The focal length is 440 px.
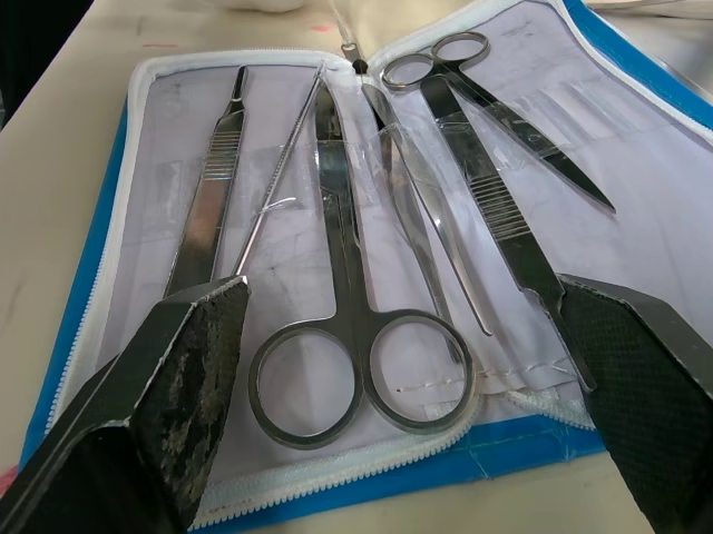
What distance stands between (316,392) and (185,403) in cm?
2.9

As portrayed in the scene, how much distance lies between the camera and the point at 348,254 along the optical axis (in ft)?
0.340

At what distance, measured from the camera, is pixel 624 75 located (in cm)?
14.1

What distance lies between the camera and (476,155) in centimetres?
12.3

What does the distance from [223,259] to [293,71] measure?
8.5 cm

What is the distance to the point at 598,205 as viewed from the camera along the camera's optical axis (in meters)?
0.109

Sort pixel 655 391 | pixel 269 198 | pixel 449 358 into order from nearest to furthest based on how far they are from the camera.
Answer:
pixel 655 391, pixel 449 358, pixel 269 198

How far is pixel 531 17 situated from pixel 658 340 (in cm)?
15.7

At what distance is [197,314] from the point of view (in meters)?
0.070

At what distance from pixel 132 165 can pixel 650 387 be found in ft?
0.425

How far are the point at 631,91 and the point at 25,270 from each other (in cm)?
17.8

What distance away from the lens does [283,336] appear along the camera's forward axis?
3.54 inches

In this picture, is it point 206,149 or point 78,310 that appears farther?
point 206,149

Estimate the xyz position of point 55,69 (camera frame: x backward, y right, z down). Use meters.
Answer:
(-0.162, -0.114, -0.073)

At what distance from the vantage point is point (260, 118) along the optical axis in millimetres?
136

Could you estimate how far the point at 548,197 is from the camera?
11.1cm

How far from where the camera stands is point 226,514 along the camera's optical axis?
0.071 m

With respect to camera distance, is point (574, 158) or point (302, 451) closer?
point (302, 451)

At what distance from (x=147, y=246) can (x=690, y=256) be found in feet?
0.424

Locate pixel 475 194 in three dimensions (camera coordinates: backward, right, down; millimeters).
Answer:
(-113, 31, -18)

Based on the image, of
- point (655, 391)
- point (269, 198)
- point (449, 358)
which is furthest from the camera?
point (269, 198)

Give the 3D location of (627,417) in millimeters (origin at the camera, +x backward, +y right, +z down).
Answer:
(-73, 46, 26)
